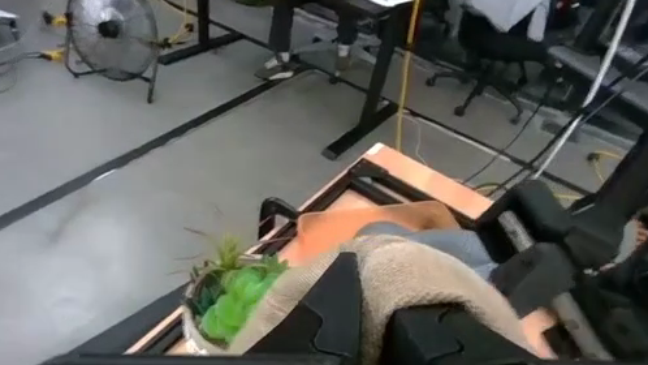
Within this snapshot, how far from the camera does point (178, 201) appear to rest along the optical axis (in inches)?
74.01

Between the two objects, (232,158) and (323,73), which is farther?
(323,73)

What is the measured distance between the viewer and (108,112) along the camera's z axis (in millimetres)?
2267

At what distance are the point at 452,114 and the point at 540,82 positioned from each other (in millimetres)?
786

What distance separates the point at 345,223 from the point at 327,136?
1.814 metres

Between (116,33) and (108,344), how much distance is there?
2033 millimetres

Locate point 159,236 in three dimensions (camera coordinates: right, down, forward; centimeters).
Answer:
(-67.7, 22.3, 170.7)

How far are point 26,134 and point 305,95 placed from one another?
1.576 m

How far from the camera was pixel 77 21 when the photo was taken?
7.447 feet

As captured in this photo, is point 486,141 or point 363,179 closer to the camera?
point 363,179

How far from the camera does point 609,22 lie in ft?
3.770

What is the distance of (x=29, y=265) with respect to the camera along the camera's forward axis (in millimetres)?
1507

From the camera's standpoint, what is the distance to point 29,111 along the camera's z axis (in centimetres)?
215.9

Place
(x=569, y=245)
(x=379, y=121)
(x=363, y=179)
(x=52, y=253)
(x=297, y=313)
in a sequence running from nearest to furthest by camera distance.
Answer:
1. (x=297, y=313)
2. (x=569, y=245)
3. (x=363, y=179)
4. (x=52, y=253)
5. (x=379, y=121)

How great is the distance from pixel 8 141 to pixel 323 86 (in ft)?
6.054

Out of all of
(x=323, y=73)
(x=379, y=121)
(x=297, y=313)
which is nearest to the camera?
(x=297, y=313)

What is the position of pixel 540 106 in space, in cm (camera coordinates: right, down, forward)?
(154.6, -54.1, 306.0)

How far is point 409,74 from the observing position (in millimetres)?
3207

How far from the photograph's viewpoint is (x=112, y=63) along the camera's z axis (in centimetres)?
239.7

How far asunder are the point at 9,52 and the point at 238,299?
295.8cm

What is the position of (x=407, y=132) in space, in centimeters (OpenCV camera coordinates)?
(51.2, -30.4, 261.1)

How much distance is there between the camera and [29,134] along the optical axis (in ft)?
6.671
